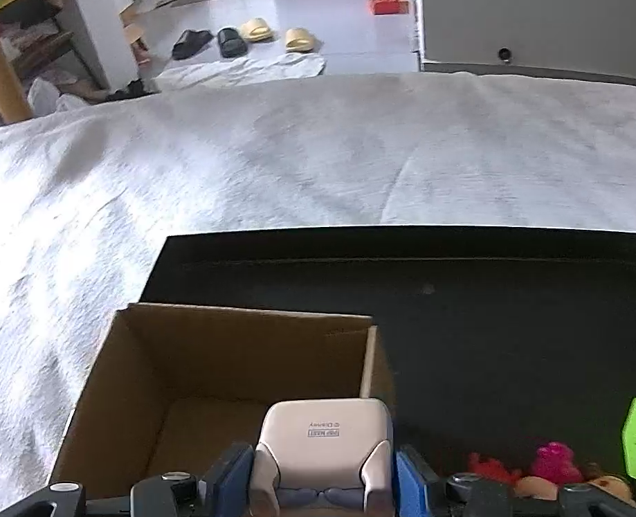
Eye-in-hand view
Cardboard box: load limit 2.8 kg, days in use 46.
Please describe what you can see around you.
An open, empty-looking cardboard box sits in a large black tray, with some small colourful objects near the tray's lower right. The tray rests on a pale cloth-like surface, and a beige device with dark and blue parts is at the bottom of the view. Beyond the cloth, two pairs of slippers, one dark and one yellowish, are on the floor.

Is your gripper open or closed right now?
I can't tell from this view

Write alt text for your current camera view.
A cardboard box in a black tray on a pale cloth, with slippers on the floor behind.

Which is closer to the camera if you compare the open cardboard box seen at (198, 379) and the spot at pixel (300, 69)?
the open cardboard box seen at (198, 379)

depth from camera for the black tray seen at (517, 303)
~38.0 cm

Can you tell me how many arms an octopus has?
Eight arms

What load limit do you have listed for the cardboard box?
The cardboard box's load limit is listed as 2.8 kg.

Looking at this photo, what's the depth of the spot seen at (323, 469)?
~11.7 cm

